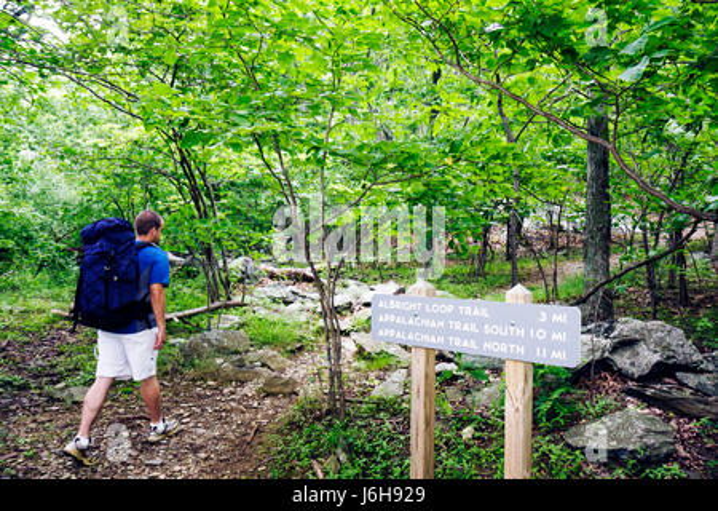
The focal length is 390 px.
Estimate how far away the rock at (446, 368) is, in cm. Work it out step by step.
Edge pixels: (435, 367), (458, 368)
Actual span ≈ 28.6 cm
Apparent span = √((458 − 435)² + (368 − 367)²) = 23 px
Depth = focal length × actual span / apparent span = 390 × 28.6 / 23 = 485.0 cm
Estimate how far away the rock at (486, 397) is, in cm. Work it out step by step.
Edge pixels: (466, 402), (501, 386)
Actual span ≈ 39.9 cm
Apparent span = √((501 − 466)² + (402 − 386)²) = 38 px
Depth = focal length × actual span / apparent span = 390 × 39.9 / 38 = 409.5 cm
